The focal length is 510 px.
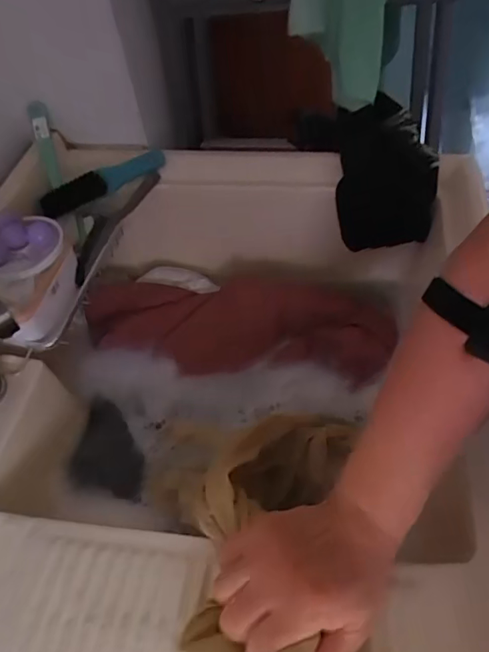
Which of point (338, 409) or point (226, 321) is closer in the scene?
point (338, 409)

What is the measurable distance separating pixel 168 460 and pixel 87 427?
10.7cm

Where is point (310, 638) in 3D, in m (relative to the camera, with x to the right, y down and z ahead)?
(0.040, 0.187, 0.305)

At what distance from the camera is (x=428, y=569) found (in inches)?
14.43

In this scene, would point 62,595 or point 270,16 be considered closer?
point 62,595

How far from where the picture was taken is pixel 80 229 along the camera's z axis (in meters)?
0.652

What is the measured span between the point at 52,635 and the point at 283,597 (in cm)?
18.4

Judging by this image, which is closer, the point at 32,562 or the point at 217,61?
the point at 32,562

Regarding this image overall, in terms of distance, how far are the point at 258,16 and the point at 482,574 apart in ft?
2.019

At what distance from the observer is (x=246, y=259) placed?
72.1cm

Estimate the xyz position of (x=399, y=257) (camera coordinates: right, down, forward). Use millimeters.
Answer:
(203, -90, 668)

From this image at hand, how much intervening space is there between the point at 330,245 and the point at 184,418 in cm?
30.2

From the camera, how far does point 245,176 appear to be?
0.657 meters

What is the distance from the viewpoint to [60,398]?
558 mm

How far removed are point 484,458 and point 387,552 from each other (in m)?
0.100

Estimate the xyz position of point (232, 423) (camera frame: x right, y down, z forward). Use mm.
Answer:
(-14, 114, 599)

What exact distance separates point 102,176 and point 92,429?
0.322 m

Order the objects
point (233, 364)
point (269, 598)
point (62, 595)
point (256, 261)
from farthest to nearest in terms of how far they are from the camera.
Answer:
point (256, 261), point (233, 364), point (62, 595), point (269, 598)

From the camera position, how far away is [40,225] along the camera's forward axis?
55.0cm

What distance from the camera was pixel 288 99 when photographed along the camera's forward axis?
818 millimetres

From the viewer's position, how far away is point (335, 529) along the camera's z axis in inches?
13.32

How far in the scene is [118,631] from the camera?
36.8 centimetres

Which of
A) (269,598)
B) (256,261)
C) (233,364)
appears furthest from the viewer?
(256,261)
